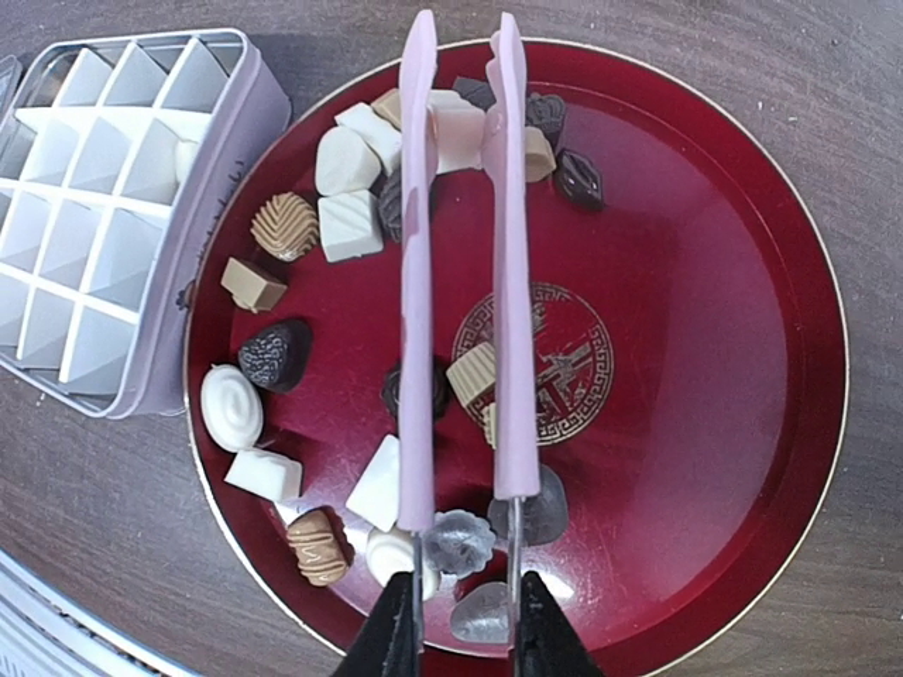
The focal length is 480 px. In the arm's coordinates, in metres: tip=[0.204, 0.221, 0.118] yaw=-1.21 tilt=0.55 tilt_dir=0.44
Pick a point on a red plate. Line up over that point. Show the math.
Red plate: pixel (734, 367)
Going straight down, the gripper lands at: (479, 496)
Offset right in the picture ≈ 0.121 m
Offset up in the picture ≈ 0.052 m
Picture right, in the arm's axes = (cos(yaw), sin(yaw)) = (cos(-1.21), sin(-1.21)) = (0.353, -0.936)
Picture up, in the arm's axes = (-sin(yaw), cos(yaw)) = (0.936, 0.353)
Move = offset right * picture right + offset up * picture up = 0.121 * (0.353, -0.936) + 0.052 * (0.936, 0.353) = (0.091, -0.095) m
Goal = tip + move = (0.204, 0.221) + (0.091, -0.095) = (0.295, 0.126) m
Distance to move = sqrt(0.091^2 + (-0.095)^2) = 0.132 m
Lined up to begin with (within 0.02 m)? 0.132 >= 0.02, so no
